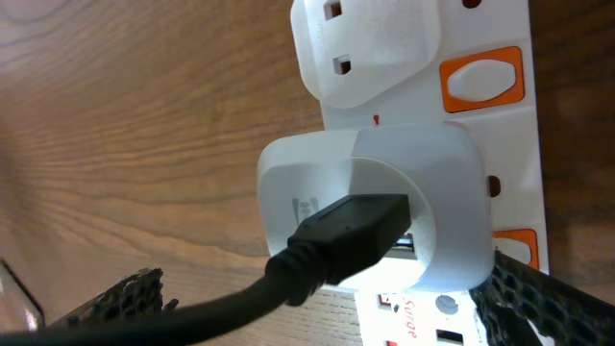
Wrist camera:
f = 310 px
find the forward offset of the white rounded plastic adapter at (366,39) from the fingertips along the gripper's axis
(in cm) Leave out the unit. 3.8
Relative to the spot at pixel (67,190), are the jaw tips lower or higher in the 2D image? lower
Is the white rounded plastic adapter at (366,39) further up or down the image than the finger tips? up
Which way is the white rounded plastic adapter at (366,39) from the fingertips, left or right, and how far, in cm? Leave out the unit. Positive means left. -2.0
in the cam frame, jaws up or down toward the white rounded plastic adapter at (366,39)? up
